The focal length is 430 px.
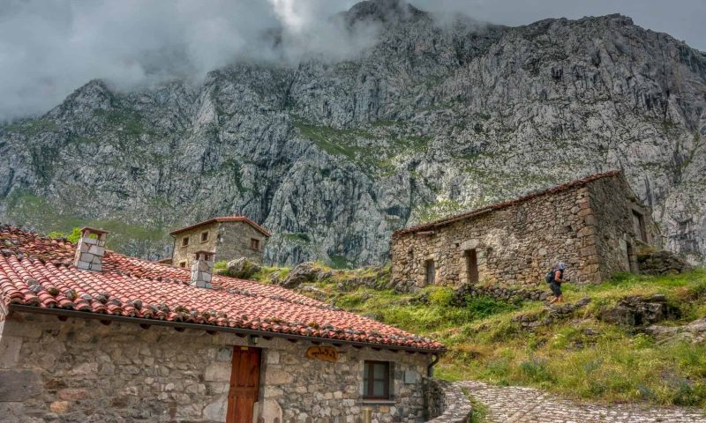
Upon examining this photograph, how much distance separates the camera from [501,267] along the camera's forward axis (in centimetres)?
1923

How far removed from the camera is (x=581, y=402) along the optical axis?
29.9 feet

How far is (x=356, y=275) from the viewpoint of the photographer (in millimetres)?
24469

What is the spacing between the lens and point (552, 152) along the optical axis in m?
76.2

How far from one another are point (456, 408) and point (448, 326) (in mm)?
8303

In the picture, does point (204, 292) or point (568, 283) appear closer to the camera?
point (204, 292)

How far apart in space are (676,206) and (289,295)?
2842 inches

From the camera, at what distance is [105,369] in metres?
7.66

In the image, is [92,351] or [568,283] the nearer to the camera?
[92,351]

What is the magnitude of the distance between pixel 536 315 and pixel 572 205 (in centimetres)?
568

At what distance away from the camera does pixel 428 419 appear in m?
11.4

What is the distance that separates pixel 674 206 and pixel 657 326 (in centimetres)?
6744

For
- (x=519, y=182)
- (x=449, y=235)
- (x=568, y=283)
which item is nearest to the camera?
(x=568, y=283)

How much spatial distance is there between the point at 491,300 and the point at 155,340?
43.0ft

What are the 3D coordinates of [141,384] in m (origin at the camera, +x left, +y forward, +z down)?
(3.87, 7.91, 3.17)

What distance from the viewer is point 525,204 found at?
63.0 feet

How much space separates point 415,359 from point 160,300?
6844 millimetres

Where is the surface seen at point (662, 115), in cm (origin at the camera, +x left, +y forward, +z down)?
(-5667, 7925, -1771)

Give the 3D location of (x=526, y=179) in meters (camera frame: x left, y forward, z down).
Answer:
(-29.22, 72.88, -5.43)

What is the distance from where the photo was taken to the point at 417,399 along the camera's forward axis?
11.6 metres

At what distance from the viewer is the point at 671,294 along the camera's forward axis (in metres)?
13.5

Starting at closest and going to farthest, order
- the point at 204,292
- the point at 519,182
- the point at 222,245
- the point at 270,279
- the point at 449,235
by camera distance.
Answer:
the point at 204,292
the point at 449,235
the point at 270,279
the point at 222,245
the point at 519,182

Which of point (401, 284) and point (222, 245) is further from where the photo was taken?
point (222, 245)
